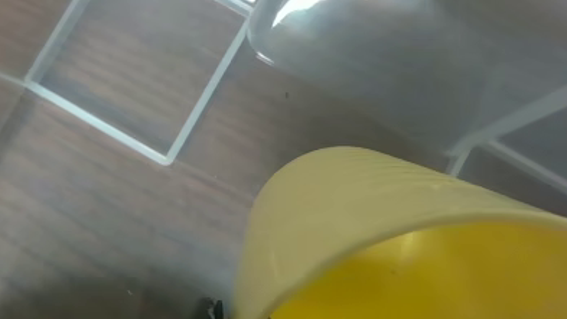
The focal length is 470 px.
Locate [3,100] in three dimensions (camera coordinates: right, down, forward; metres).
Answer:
(-0.119, -0.025, 0.185)

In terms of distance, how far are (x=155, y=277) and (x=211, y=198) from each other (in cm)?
4.0

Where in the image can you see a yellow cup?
(446, 298)

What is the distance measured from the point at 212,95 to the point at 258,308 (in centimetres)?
13.0

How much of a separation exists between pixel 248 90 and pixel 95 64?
0.066m

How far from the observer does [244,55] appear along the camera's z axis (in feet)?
0.657

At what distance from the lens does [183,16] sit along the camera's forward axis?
0.651 ft

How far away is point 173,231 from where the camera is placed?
0.622 feet

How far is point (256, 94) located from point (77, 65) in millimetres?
77

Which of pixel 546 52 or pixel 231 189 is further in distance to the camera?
pixel 231 189

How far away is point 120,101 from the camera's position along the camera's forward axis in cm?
19.2

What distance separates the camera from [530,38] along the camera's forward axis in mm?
130

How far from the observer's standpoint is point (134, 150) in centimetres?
19.1

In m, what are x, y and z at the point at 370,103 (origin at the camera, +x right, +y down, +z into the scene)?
(0.036, -0.024, 0.206)

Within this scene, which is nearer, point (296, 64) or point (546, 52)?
point (546, 52)

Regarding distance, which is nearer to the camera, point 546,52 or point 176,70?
point 546,52

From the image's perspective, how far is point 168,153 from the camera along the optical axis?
0.192 m

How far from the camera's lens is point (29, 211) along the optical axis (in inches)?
7.19
